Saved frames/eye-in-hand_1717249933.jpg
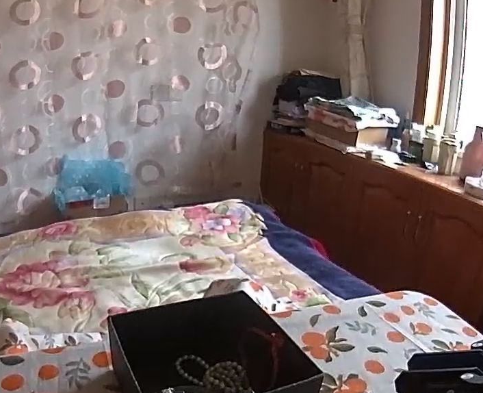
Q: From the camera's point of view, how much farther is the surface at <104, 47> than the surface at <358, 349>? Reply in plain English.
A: Close to 5.0 ft.
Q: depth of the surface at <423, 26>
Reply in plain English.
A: Estimated at 6.1 ft.
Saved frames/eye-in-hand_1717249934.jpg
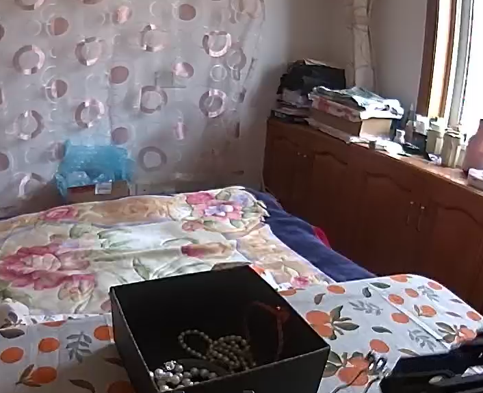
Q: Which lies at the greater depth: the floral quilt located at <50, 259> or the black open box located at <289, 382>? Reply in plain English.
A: The floral quilt, by depth.
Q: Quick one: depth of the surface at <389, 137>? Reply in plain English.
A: Roughly 6.4 ft.
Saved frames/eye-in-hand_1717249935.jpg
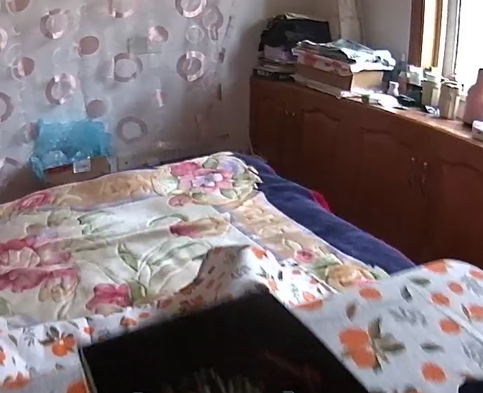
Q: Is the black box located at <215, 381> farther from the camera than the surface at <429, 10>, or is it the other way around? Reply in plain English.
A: Farther: the surface at <429, 10>
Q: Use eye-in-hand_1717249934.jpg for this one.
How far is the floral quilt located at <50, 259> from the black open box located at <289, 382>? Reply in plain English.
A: About 3.2 ft.
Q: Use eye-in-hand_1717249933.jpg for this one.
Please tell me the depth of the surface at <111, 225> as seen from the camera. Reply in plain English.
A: About 4.6 ft.
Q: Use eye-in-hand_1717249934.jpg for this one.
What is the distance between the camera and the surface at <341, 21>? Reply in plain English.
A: Depth: 7.5 ft.
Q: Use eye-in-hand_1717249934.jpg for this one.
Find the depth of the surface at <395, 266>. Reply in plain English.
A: Maybe 5.4 ft.
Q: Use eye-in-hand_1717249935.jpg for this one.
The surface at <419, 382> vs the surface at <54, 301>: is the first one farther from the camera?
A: Nope.
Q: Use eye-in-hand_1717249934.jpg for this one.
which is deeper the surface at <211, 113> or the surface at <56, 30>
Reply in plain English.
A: The surface at <211, 113> is more distant.
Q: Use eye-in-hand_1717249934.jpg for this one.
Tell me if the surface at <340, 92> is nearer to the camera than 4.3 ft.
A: Nope.
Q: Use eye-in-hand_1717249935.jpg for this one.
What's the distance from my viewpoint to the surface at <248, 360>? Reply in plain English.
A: Approximately 0.9 ft.
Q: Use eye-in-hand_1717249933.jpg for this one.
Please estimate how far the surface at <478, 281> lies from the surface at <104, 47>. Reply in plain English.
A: Best guess: 6.2 ft.
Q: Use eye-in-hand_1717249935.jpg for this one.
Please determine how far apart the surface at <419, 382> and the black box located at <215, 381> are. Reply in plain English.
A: 0.5 ft or so.
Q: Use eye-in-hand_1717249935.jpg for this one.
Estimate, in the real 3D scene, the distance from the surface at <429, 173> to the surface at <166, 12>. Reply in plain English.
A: About 4.5 ft, straight-line.
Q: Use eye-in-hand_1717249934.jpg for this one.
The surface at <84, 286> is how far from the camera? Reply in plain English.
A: That's 3.1 ft.
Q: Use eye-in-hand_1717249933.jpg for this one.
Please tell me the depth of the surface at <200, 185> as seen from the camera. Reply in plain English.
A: 7.6 ft or so.
